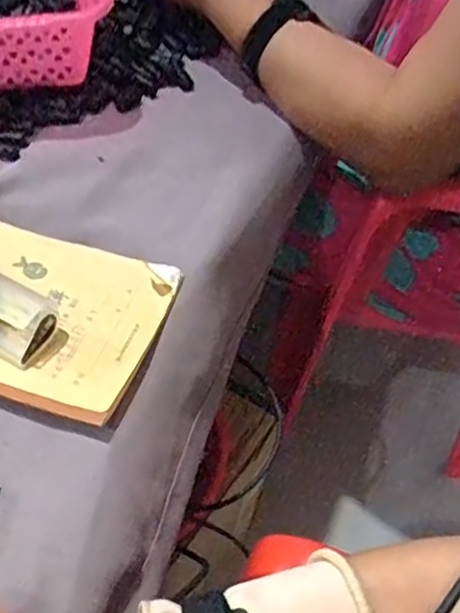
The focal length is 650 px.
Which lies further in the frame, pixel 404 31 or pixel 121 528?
pixel 404 31

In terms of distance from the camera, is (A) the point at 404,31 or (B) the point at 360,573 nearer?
(B) the point at 360,573

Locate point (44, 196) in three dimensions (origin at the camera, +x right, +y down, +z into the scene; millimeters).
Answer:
(-150, -87, 532)

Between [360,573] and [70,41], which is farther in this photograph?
[70,41]

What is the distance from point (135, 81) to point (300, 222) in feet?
0.703

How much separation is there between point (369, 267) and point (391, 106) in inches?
7.58

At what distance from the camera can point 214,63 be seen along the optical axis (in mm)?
679

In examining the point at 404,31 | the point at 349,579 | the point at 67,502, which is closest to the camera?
the point at 349,579

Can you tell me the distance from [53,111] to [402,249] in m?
0.369

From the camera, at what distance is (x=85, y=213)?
0.527 metres

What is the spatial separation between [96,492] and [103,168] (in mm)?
292

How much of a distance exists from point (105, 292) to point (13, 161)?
158 mm

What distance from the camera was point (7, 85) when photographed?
586mm

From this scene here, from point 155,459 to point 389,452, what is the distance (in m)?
0.668

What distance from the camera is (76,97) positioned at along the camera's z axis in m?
0.610

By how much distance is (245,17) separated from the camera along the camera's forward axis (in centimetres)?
63.1

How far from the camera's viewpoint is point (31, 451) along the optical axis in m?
0.393

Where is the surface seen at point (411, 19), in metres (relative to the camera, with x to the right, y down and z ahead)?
(0.157, -0.247, 0.654)

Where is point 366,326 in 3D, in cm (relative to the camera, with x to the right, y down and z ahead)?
(16.5, 2.9, 82.6)

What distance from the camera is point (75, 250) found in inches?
19.49

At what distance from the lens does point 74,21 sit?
54.5 cm

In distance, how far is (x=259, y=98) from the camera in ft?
2.128

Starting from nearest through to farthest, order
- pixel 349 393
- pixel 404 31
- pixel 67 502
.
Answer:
pixel 67 502 → pixel 404 31 → pixel 349 393
